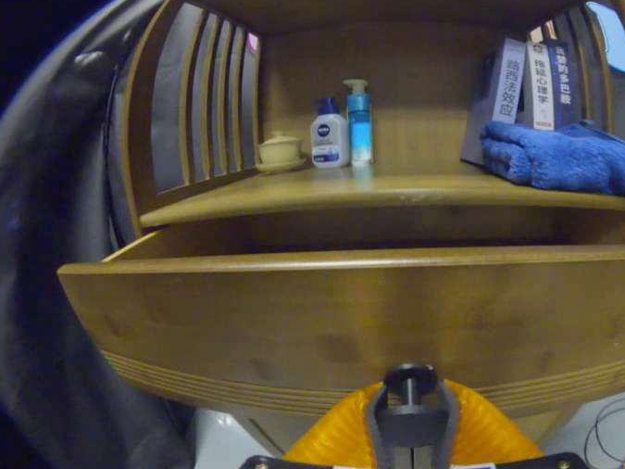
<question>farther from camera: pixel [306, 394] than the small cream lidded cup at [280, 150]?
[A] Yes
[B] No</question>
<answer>[B]</answer>
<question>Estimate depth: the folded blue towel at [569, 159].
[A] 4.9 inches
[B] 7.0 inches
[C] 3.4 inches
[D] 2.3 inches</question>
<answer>[B]</answer>
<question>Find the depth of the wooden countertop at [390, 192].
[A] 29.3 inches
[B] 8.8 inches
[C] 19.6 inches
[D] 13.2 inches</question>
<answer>[B]</answer>
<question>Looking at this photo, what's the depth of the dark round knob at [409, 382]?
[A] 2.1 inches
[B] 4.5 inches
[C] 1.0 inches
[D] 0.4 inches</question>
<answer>[B]</answer>
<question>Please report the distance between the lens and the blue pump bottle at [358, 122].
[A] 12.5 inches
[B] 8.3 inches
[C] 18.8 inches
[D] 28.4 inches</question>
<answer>[C]</answer>
